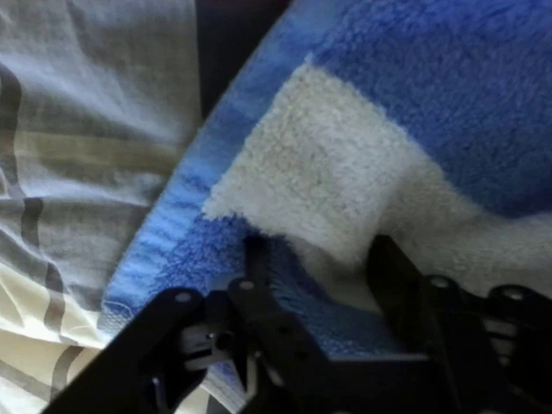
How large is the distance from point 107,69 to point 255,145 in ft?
0.17

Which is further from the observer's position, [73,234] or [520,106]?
[73,234]

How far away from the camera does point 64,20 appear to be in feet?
0.40

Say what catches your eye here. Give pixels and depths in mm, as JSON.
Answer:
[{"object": "hem", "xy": [194, 173], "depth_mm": 131}]

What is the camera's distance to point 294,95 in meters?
0.12

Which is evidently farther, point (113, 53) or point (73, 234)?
point (73, 234)

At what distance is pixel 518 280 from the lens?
0.481ft

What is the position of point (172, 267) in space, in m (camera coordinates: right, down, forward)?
(-0.037, 0.022, 0.147)

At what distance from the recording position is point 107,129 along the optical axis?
0.14 meters

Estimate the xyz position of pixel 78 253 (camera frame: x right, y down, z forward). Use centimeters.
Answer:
(-7.6, 1.8, 15.7)

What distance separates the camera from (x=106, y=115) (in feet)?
0.44

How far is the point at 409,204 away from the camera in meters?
0.15

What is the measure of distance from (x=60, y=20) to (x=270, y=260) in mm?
100

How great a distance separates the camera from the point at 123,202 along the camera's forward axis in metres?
0.15

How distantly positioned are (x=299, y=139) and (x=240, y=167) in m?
0.02

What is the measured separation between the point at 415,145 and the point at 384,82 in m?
0.02

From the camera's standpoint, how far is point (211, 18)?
0.12m
